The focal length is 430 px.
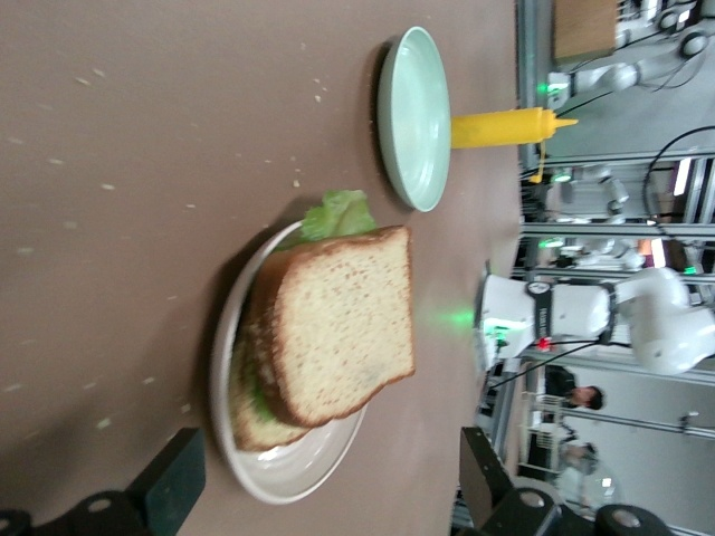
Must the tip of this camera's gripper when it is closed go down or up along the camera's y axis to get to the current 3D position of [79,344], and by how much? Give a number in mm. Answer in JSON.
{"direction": "up", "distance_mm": 31}

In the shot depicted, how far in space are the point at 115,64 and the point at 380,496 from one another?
48.7 cm

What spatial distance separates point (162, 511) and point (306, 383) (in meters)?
0.134

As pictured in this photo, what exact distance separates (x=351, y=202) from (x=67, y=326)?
19.9 cm

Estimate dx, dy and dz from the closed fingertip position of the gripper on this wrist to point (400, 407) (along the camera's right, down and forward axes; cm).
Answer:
(6.0, 10.8, 38.5)

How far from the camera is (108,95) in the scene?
7.74 inches

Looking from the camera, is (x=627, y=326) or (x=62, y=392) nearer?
(x=62, y=392)

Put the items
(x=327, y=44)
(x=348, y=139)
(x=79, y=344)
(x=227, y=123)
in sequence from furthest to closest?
(x=348, y=139)
(x=327, y=44)
(x=227, y=123)
(x=79, y=344)

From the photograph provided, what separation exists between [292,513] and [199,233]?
0.776 ft

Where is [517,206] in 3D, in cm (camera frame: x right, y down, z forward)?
(54.4, -23.2, 150.0)

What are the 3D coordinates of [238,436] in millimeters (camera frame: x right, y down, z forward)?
(-72, 96, 254)

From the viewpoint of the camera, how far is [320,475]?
0.341 m

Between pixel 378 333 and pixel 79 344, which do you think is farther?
pixel 378 333

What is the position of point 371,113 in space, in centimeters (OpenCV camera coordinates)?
(1.0, -16.1, 43.5)

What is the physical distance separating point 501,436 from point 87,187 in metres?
1.701

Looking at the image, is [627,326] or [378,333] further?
[627,326]

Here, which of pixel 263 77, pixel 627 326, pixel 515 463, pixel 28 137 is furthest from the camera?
pixel 515 463

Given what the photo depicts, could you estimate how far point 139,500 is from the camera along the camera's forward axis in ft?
0.367

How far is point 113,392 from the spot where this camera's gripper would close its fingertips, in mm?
115

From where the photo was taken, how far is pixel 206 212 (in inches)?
9.92

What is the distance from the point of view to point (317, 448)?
13.81 inches

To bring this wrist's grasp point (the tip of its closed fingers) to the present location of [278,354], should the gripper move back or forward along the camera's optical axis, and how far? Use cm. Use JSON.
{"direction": "forward", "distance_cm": 6.3}

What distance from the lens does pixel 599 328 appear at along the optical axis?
2.939 feet

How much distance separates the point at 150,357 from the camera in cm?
22.2

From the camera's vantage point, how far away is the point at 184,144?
23.6cm

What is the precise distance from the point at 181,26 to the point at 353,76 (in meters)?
0.200

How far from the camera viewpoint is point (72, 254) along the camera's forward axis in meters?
0.185
